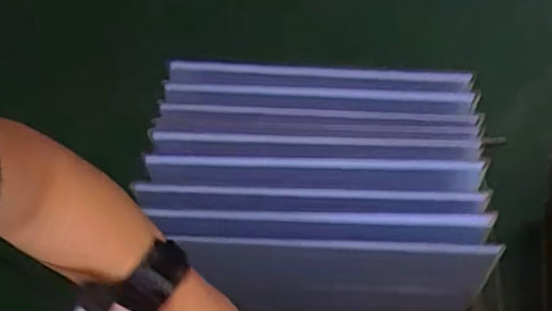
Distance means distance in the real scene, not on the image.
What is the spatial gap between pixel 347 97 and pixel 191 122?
0.23 metres

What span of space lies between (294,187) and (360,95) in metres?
0.19

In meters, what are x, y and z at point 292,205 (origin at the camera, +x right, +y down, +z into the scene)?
(0.022, 0.065, 0.797)

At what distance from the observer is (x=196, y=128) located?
86.0cm

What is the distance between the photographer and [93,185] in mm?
439

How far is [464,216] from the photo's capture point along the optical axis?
77.8 centimetres

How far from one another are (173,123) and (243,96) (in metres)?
0.11

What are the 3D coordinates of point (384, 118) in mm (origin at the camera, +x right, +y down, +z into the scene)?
(157, -53, 869)

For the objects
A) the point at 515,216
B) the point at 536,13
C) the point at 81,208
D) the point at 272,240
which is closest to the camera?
the point at 81,208

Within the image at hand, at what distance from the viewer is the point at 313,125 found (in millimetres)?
873

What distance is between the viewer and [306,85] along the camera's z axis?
88.9cm

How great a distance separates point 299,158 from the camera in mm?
827

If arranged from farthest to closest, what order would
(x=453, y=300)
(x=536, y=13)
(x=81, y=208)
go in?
(x=536, y=13), (x=453, y=300), (x=81, y=208)

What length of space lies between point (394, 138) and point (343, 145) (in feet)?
0.24

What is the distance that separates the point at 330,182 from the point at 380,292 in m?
0.19

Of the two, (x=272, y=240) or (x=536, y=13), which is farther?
(x=536, y=13)

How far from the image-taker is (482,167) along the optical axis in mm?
817

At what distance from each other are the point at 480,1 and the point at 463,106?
94.3 cm

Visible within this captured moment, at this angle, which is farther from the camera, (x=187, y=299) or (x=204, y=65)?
(x=204, y=65)

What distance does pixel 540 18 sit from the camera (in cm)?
173.2

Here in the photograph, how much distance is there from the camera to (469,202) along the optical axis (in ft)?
2.57

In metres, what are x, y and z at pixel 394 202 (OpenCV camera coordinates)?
(0.156, 0.062, 0.792)

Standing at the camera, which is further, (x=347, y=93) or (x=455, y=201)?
(x=347, y=93)
